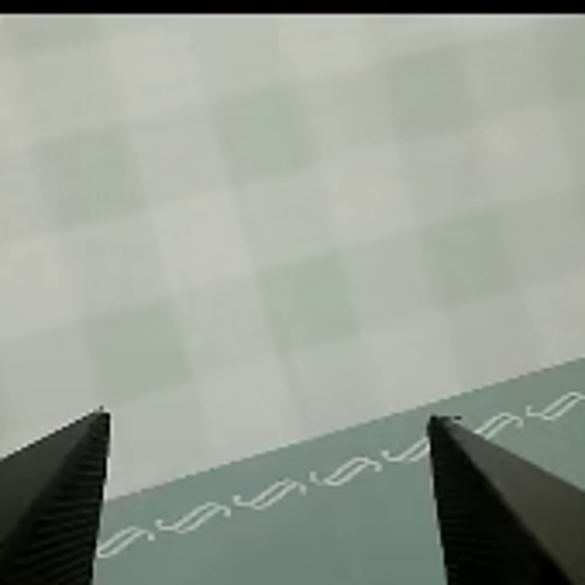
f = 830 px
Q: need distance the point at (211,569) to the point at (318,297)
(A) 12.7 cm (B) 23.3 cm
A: (A)
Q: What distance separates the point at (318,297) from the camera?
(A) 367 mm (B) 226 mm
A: (A)
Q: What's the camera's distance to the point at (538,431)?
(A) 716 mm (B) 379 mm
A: (B)
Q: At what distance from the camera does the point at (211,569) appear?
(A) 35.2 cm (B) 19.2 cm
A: (A)
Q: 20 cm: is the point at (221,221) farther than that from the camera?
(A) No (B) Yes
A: (B)
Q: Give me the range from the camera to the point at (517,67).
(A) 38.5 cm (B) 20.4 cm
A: (A)
